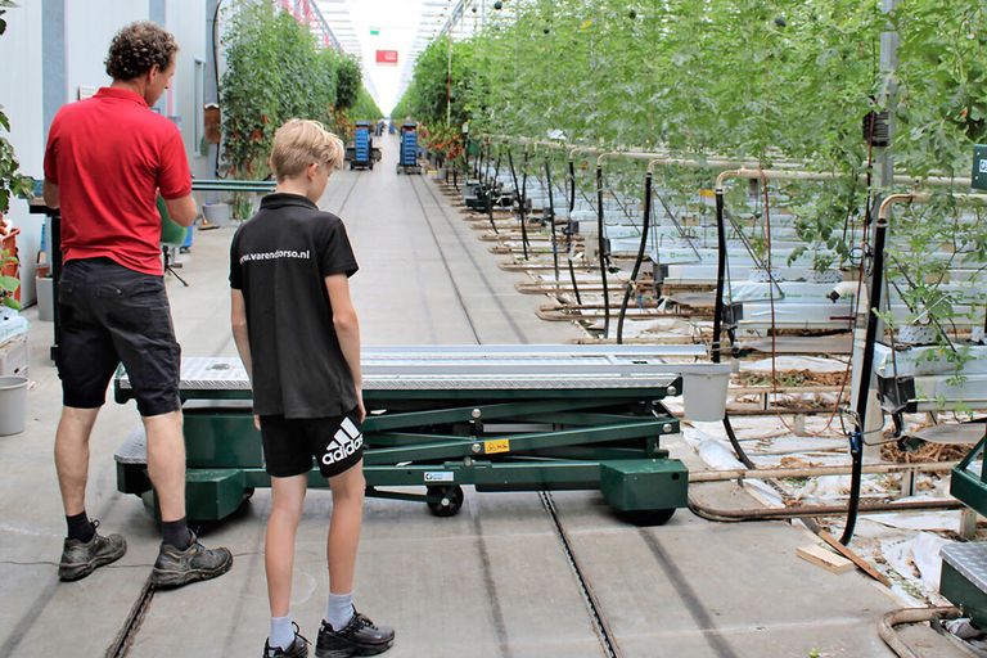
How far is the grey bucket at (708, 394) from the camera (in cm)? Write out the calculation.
Endpoints: (705, 373), (705, 422)
Real size ~ 19.0 cm
Size in the image = 422 - 373 = 49 px
Focal length ~ 1170 px
Distance = focal length * real size / size in the image = 1170 * 19.0 / 49 = 453.7 cm
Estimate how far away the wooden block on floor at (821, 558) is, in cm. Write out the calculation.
Endpoints: (798, 546), (852, 569)
Real size ~ 20.2 cm
Size in the image = sqrt((852 - 798)**2 + (569 - 546)**2) = 59 px
Distance = focal length * real size / size in the image = 1170 * 20.2 / 59 = 400.6 cm
